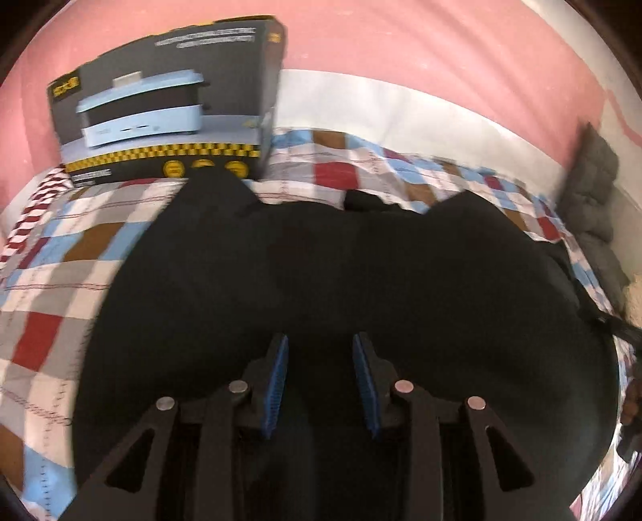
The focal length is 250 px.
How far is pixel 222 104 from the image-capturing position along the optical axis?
24.6 centimetres

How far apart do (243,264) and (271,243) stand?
0.92 inches

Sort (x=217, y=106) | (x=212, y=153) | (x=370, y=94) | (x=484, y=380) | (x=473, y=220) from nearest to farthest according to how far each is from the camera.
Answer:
(x=484, y=380)
(x=473, y=220)
(x=217, y=106)
(x=212, y=153)
(x=370, y=94)

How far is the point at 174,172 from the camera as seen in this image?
31.6cm

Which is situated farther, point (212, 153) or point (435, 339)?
point (212, 153)

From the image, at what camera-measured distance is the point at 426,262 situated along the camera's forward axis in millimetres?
151

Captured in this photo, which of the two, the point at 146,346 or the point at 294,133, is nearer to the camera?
the point at 146,346

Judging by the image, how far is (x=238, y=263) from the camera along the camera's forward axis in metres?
0.148

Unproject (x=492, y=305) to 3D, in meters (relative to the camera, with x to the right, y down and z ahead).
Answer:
(0.114, 0.019, 0.132)

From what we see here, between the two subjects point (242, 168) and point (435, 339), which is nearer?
point (435, 339)

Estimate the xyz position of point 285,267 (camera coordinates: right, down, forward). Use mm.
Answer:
(-20, -5, 150)

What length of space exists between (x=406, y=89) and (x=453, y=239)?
1.498 ft

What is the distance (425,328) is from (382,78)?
1.697 feet

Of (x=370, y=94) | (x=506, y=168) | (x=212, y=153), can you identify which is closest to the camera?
(x=212, y=153)

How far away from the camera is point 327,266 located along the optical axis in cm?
15.1

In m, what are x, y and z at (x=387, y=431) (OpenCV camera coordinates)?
(0.021, 0.048, 0.063)

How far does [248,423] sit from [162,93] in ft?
1.239

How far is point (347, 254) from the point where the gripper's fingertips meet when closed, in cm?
5.8

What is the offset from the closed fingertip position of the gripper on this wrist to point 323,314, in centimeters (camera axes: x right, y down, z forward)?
(0.3, -1.4, 0.6)

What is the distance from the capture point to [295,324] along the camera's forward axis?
0.133 meters

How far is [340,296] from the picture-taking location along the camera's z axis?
142 mm

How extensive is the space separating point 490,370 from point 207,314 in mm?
168

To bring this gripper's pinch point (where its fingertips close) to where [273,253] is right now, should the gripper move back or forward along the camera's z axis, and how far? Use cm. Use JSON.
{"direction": "forward", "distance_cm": 2.4}

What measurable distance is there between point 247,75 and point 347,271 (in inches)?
10.65

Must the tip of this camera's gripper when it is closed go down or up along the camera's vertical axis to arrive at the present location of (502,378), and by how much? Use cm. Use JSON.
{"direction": "down", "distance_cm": 2.7}

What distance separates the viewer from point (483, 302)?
0.439 ft

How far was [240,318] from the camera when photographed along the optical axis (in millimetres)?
131
